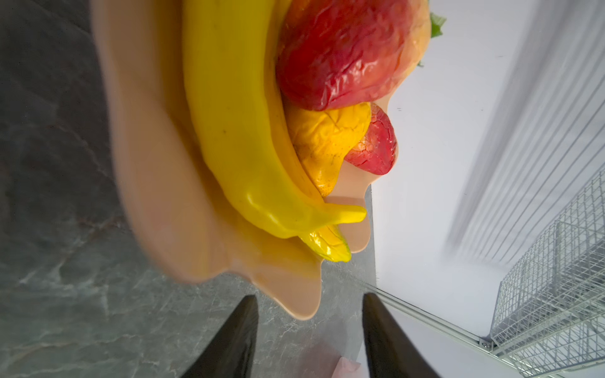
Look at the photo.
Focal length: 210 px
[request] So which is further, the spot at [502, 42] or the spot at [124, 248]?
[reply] The spot at [502, 42].
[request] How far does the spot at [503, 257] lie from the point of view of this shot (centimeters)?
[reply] 45.0 cm.
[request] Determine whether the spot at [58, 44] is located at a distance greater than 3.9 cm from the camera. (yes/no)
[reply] Yes.
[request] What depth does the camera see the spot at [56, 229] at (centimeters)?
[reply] 8.0 cm.
